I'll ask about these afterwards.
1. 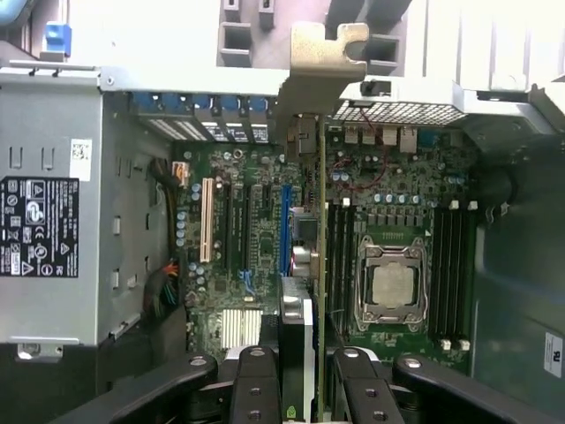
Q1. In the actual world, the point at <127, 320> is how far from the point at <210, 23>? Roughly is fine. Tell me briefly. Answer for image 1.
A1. That's roughly 13 inches.

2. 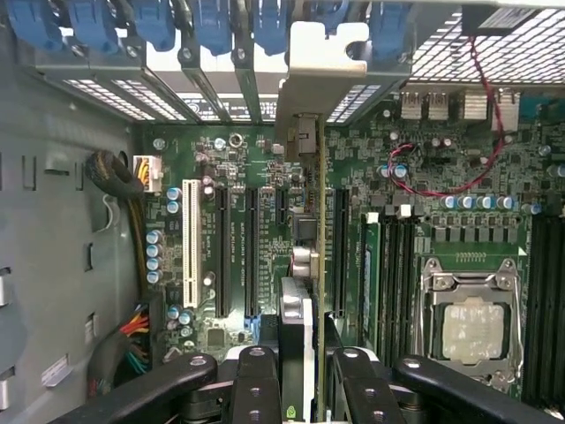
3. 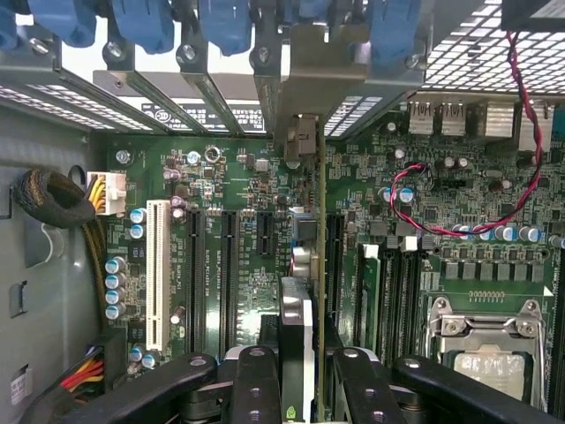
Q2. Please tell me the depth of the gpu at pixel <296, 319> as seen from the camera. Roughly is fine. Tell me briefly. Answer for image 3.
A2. It's about 5 inches away.

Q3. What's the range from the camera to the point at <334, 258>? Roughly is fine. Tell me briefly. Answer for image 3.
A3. Depth: 8 inches.

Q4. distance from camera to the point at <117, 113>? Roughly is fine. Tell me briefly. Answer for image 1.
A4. The depth is 9 inches.

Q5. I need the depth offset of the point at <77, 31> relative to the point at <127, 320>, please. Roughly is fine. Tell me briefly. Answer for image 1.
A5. Roughly 4 inches.

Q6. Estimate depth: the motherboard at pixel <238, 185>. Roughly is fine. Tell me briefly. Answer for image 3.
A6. That's 8 inches.

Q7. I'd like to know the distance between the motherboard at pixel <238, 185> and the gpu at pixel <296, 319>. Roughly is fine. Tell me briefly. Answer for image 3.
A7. Just about 4 inches.

